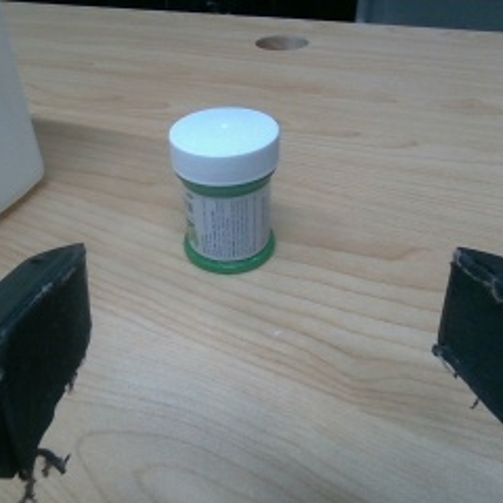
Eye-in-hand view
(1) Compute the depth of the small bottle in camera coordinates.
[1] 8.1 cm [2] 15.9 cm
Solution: 2
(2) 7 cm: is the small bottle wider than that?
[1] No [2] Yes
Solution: 1
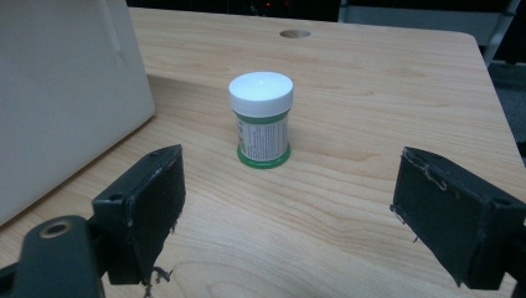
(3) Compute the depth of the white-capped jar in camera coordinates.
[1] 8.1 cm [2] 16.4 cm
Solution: 2
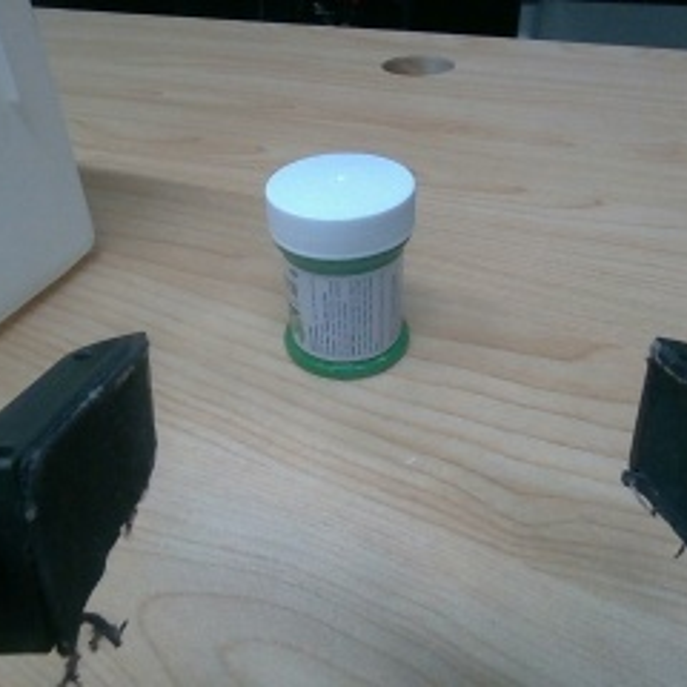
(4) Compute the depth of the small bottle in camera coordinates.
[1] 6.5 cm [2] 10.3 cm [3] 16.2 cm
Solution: 3
